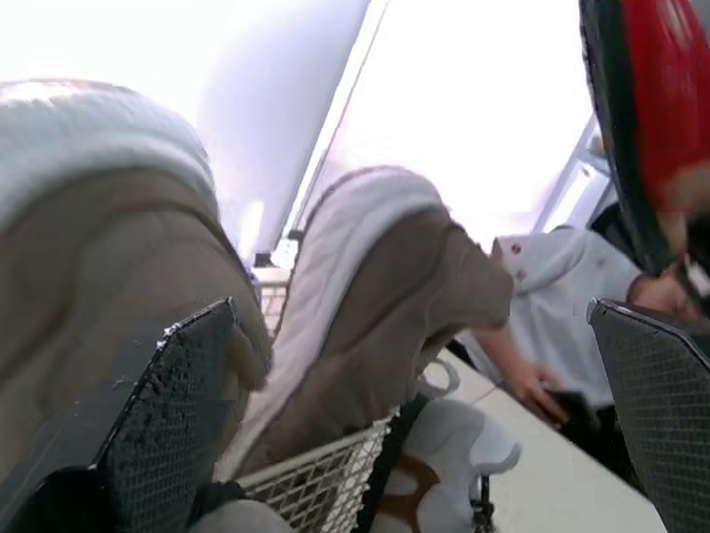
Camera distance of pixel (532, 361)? I'd say 41.1 inches.
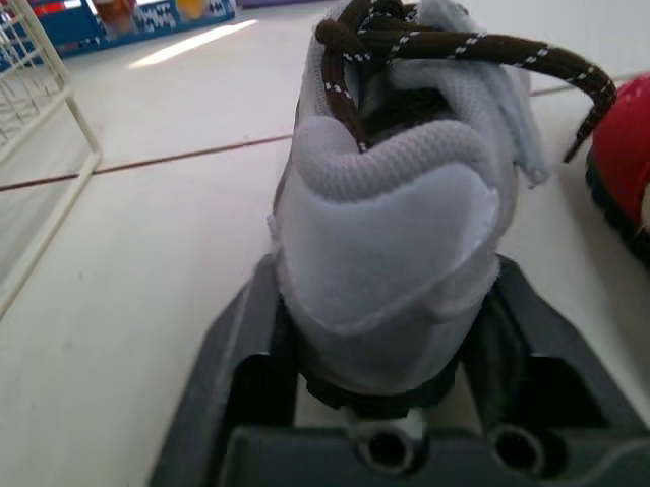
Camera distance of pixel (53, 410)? I'd say 3.9 inches.
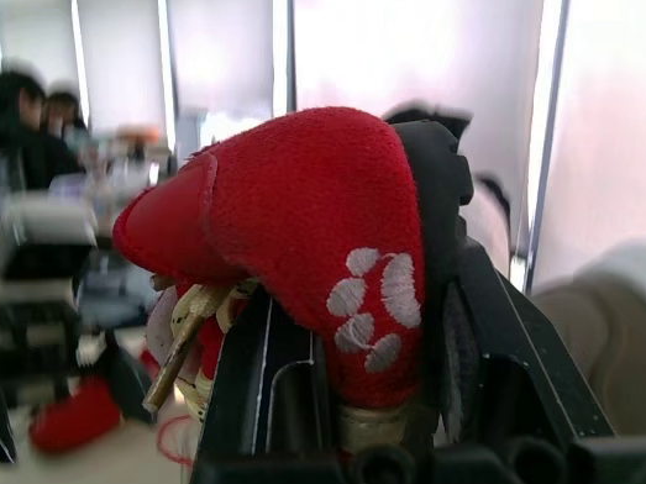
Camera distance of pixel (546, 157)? I'd say 41.8 inches.
